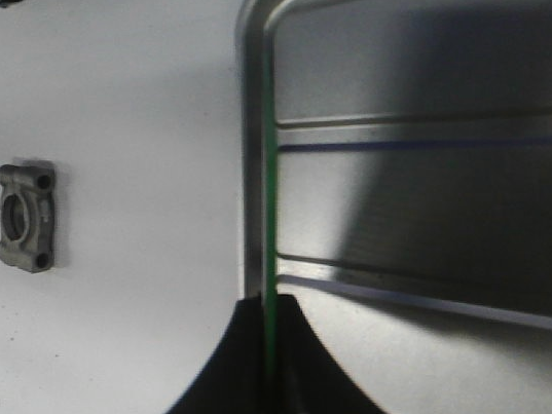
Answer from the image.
> Distance of the tray seen at (426, 221) from camera < 7 centimeters? Answer in JSON.
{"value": false}
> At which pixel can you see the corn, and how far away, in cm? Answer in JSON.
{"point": null, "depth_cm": null}
